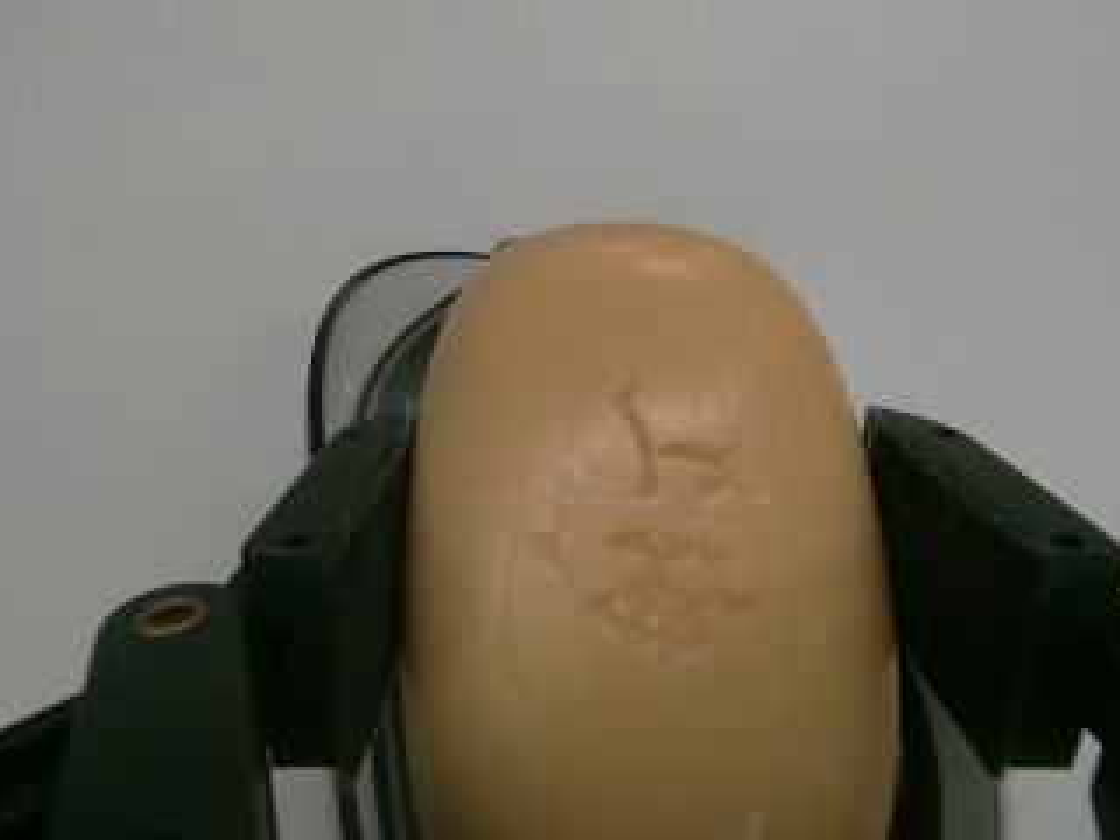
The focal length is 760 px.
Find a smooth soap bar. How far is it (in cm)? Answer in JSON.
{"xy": [649, 631], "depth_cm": 7.5}
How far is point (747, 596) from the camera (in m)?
0.077
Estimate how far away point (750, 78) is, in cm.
24.2
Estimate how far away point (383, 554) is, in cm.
8.1
